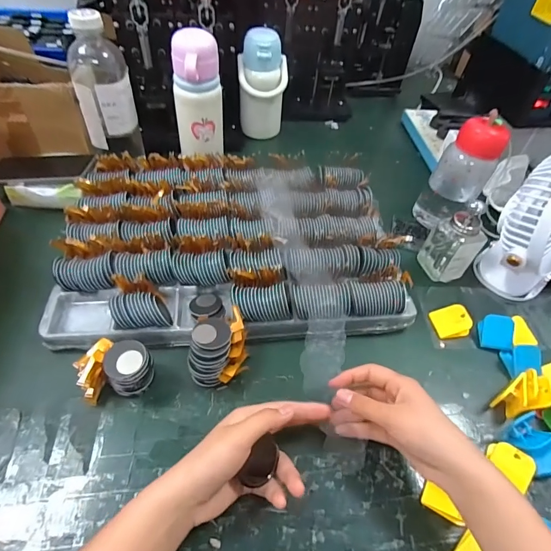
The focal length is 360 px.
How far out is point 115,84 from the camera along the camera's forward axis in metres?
0.527

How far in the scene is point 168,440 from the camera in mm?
366

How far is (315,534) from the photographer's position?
12.69 inches

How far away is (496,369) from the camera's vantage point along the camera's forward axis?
44.1 centimetres

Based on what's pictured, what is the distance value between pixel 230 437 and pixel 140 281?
0.224m

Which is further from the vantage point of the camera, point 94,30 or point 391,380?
point 94,30

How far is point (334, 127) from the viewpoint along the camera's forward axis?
2.621 ft

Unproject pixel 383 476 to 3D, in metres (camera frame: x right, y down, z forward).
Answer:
(0.107, 0.198, 0.357)

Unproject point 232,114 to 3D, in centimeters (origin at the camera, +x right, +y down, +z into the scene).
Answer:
(-8.6, -31.8, 71.3)

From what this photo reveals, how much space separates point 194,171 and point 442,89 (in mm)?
791

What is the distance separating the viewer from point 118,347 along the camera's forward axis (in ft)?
1.196

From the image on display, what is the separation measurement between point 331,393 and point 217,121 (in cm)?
45.7

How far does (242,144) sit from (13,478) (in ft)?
2.070

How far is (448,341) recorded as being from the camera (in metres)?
0.469

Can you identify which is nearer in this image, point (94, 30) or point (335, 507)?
point (335, 507)

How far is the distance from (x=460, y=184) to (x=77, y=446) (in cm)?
59.0

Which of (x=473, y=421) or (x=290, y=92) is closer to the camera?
(x=473, y=421)

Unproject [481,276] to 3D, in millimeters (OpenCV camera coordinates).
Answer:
(306, 1, 535)

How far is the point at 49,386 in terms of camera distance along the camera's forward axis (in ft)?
1.310

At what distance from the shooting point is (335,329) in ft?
1.310

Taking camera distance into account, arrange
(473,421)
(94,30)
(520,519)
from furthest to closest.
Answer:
(94,30), (473,421), (520,519)

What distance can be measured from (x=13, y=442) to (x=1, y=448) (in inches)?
0.43

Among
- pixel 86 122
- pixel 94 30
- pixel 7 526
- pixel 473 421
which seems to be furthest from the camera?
pixel 86 122
